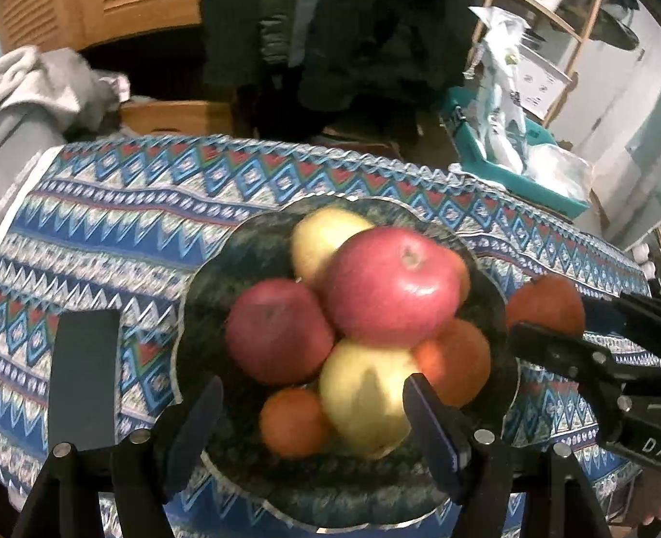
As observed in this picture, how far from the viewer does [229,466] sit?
0.142m

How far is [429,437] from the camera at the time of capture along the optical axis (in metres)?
0.082

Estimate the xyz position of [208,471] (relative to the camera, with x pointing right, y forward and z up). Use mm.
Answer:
(-83, 157, -139)

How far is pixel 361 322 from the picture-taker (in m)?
0.145

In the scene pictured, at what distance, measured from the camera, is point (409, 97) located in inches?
19.81

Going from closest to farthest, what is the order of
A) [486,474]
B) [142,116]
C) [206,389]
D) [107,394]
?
[486,474] < [206,389] < [107,394] < [142,116]

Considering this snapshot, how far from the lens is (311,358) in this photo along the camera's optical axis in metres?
0.174

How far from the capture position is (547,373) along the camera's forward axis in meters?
0.231

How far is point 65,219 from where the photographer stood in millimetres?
216

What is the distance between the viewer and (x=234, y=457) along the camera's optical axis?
0.158 m

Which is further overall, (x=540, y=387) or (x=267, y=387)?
(x=540, y=387)

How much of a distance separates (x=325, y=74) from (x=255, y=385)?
1.440 ft

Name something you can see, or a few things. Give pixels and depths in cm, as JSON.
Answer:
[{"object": "red apple", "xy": [393, 286], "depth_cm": 13.7}]

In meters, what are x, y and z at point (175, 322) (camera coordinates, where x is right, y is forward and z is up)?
(-0.127, 0.217, -0.042)

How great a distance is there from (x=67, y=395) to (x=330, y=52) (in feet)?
1.709

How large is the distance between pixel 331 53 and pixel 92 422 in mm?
524

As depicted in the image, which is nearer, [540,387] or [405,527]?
[405,527]

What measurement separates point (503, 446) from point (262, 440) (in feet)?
0.543
